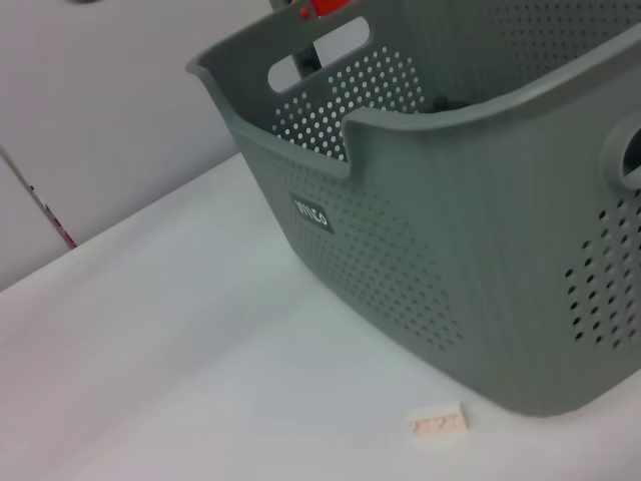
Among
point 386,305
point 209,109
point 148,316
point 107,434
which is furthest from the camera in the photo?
point 209,109

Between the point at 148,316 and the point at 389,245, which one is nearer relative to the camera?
the point at 389,245

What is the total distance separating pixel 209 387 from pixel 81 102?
43.8 centimetres

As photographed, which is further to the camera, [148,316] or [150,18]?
[150,18]

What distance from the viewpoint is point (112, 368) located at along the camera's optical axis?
529mm

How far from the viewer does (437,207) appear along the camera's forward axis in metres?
0.260

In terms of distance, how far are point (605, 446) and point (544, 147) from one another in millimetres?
168

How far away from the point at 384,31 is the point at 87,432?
1.412ft

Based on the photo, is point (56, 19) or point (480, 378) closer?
point (480, 378)

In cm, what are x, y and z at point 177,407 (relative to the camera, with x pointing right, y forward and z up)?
(-11.1, 45.5, -12.2)

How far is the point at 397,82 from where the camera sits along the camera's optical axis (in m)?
0.593

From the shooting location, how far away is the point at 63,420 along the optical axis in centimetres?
49.7

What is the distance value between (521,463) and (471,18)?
38.9 cm

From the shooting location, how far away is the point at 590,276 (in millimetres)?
283

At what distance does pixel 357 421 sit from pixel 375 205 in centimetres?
14.8

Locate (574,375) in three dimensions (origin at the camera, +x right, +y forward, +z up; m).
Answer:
(0.126, 0.311, -0.067)

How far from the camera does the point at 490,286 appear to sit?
0.896 ft

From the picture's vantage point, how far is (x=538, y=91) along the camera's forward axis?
21.5 centimetres

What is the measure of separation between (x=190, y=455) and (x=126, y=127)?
483mm

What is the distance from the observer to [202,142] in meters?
0.817

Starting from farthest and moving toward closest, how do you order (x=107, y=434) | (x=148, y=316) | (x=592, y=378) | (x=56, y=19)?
(x=56, y=19)
(x=148, y=316)
(x=107, y=434)
(x=592, y=378)

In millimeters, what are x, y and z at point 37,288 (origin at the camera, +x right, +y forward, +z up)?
(-341, 723, -52)

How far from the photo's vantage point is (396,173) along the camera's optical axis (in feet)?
0.873
